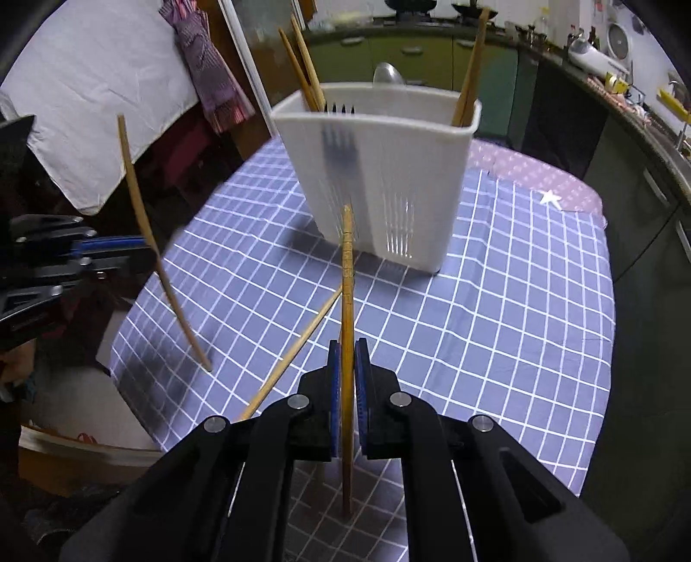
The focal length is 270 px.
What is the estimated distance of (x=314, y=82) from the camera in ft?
0.571

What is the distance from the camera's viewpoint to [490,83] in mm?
1041

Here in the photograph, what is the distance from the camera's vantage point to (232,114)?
3.373 ft

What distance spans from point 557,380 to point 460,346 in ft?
0.358

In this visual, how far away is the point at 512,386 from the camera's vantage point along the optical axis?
18.6cm

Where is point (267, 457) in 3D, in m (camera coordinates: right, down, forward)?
(-0.019, 0.043, 0.055)

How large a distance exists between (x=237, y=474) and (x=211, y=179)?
66.47 inches

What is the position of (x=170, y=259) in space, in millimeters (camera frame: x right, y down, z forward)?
(-259, -40, 340)

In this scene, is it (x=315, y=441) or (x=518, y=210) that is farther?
(x=518, y=210)

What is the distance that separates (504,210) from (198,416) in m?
0.418

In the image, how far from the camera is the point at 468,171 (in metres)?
0.316

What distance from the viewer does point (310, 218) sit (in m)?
0.319

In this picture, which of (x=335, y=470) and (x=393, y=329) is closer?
(x=335, y=470)

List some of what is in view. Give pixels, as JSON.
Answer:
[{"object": "lighter chopstick", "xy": [346, 268]}]

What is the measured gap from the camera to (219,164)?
1359 mm

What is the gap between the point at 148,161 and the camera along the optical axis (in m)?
0.943

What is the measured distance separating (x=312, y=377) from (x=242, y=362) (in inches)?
6.97

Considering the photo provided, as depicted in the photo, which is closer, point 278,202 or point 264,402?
point 264,402
